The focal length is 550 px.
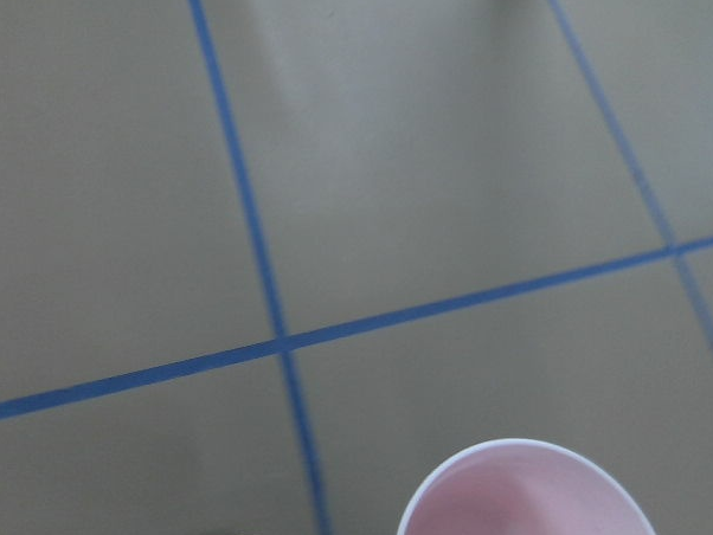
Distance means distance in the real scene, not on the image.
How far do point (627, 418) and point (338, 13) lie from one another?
0.41 metres

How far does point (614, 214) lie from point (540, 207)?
0.253 feet

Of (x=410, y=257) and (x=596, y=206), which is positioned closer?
(x=410, y=257)

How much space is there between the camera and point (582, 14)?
592mm

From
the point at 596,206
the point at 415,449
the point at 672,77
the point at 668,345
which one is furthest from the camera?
the point at 672,77

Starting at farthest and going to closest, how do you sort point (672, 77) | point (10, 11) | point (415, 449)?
point (672, 77) > point (10, 11) > point (415, 449)

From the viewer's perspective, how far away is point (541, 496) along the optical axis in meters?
0.20

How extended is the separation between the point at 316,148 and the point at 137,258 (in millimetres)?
158

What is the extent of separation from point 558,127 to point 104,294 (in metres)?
0.41

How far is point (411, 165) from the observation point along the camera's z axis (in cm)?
45.0

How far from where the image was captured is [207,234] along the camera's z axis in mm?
376

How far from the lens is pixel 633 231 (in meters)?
0.49

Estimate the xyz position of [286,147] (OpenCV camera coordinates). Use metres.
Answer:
(-0.054, -0.091, 0.421)

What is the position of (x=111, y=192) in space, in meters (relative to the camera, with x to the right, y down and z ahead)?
(-0.163, -0.050, 0.368)

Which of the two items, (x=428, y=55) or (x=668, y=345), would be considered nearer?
(x=668, y=345)

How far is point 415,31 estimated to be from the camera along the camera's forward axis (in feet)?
1.67

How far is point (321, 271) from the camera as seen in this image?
0.39 metres

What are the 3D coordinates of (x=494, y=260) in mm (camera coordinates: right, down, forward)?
(109, -5, 437)

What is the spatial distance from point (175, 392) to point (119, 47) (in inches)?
10.25

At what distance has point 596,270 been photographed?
1.522ft

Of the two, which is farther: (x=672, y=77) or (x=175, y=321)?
(x=672, y=77)

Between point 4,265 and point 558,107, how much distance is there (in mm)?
475

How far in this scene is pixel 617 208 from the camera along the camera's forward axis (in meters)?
0.50
